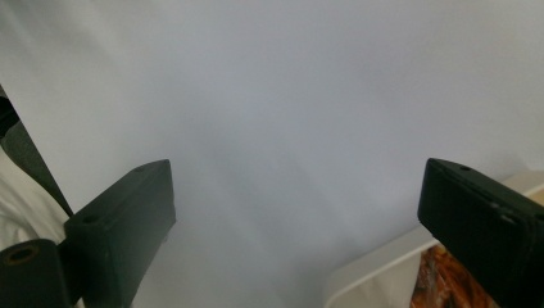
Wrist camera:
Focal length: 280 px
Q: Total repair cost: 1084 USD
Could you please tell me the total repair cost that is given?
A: 1084 USD
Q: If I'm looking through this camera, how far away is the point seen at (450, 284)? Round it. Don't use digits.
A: twenty-three centimetres
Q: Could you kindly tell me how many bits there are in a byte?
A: Eight bits
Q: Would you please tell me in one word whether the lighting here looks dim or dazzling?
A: Dim
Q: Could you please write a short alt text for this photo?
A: Two dark gripper fingers above a plain pale surface, with part of a light-coloured container in the corner.
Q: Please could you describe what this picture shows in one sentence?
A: A gripper's two dark fingers reach over a mostly bare, whitish-grey surface, with a pale container holding something reddish-brown at the lower right and some fabric at the left edge.
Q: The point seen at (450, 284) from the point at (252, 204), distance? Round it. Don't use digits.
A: eighteen centimetres
